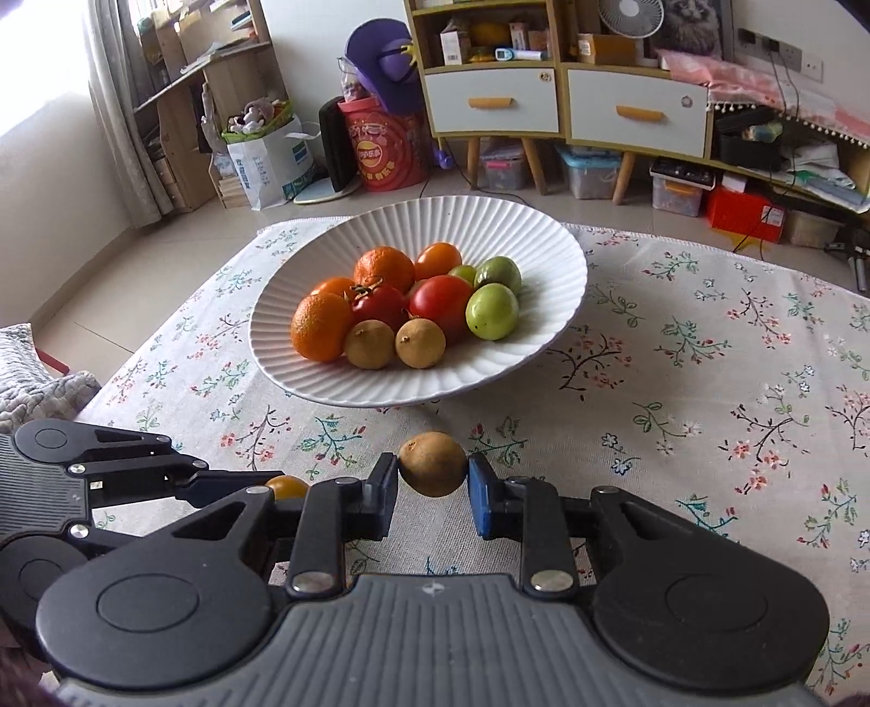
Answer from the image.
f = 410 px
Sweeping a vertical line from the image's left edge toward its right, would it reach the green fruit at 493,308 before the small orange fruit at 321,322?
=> no
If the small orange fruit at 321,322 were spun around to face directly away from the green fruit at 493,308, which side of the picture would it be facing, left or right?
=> left
